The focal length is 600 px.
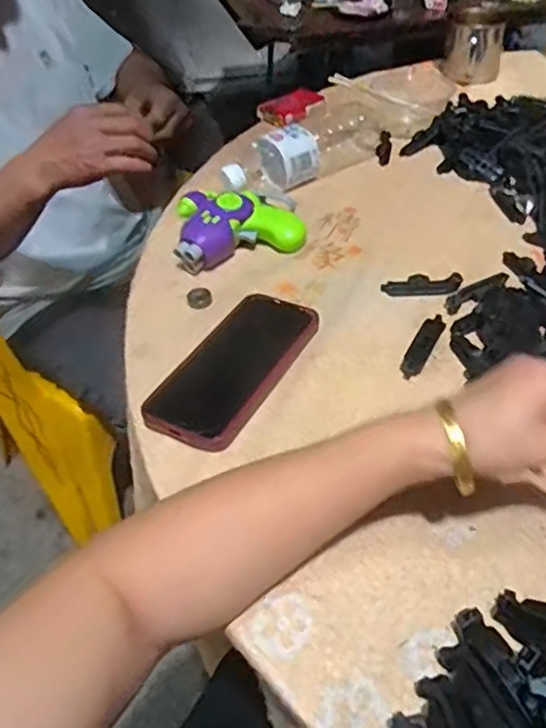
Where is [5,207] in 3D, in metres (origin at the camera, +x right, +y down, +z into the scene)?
(-0.292, -0.176, 0.701)

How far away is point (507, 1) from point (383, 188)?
1.081 m

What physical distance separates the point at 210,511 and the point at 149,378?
0.177 m

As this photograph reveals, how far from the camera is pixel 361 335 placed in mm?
521

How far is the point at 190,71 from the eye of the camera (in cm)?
260.9

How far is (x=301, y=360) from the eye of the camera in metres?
0.505

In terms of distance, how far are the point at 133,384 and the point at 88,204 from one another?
57.7cm

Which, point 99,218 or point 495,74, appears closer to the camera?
point 495,74

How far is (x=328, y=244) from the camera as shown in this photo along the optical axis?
611 millimetres

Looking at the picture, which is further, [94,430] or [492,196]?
[94,430]

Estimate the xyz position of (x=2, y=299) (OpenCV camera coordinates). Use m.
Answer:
(-0.403, -0.103, 0.971)

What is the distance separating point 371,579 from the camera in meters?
0.377

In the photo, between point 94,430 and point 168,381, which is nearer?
point 168,381

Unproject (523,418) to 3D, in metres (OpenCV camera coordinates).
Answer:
(0.139, 0.030, 0.318)

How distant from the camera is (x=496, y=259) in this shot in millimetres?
570

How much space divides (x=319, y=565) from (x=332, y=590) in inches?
0.70

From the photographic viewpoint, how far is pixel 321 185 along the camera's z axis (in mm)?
697

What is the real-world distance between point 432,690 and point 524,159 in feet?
1.755

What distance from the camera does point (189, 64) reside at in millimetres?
2570

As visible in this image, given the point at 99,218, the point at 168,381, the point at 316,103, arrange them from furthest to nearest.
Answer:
1. the point at 99,218
2. the point at 316,103
3. the point at 168,381

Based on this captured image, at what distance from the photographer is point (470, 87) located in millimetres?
861

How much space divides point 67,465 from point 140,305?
22.51 inches

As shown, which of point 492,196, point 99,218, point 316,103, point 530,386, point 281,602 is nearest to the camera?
point 530,386
